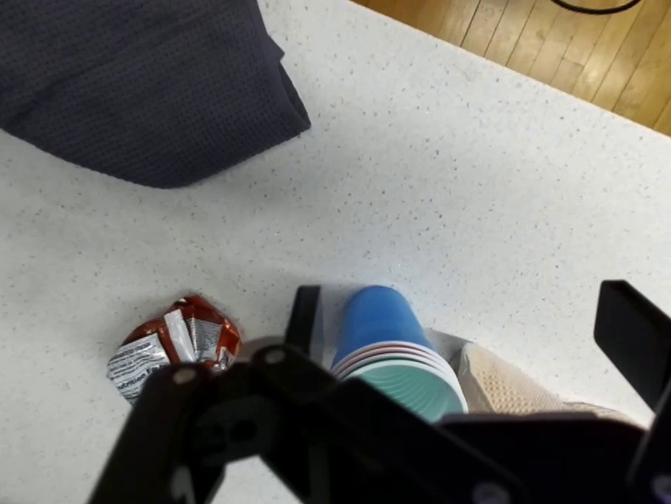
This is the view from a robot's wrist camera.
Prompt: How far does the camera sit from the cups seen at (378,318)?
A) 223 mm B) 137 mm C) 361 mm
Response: C) 361 mm

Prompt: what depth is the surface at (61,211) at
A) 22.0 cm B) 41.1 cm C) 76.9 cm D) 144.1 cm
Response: B) 41.1 cm

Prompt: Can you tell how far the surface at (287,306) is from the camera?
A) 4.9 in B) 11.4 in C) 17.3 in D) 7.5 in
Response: C) 17.3 in

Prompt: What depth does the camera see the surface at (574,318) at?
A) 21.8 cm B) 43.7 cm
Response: B) 43.7 cm

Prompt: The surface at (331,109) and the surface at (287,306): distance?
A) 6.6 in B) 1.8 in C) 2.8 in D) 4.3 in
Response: A) 6.6 in

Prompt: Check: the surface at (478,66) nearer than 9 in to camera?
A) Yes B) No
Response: B) No

